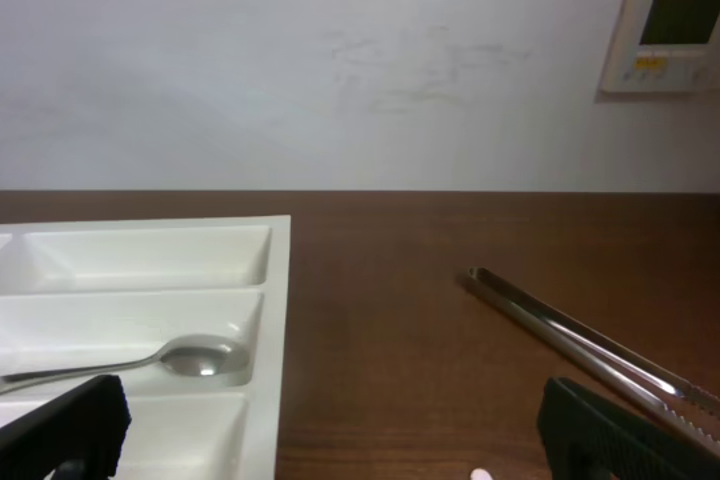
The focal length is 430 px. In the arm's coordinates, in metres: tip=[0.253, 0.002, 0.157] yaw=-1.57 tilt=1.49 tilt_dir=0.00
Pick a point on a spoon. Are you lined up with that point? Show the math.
Spoon: at (196, 355)
Where the gripper would land if lowered vertically: below the picture
Offset right in the picture ≈ -0.102 m
Offset up in the picture ≈ 0.178 m
Picture right, in the arm's axes = (cos(yaw), sin(yaw)) = (cos(-1.57), sin(-1.57)) = (0.001, -1.000)
Picture up, in the arm's axes = (-sin(yaw), cos(yaw)) = (1.000, 0.001)
Move = offset right · picture right + offset up · picture up = -0.102 · (0.001, -1.000) + 0.178 · (1.000, 0.001) = (0.178, 0.102) m
Goal = tip + move = (0.253, 0.002) + (0.178, 0.102) = (0.431, 0.104) m
Distance to move = √(0.178² + 0.102²) = 0.205 m
Lined up (within 0.02 m)? 0.205 ≥ 0.02, so no
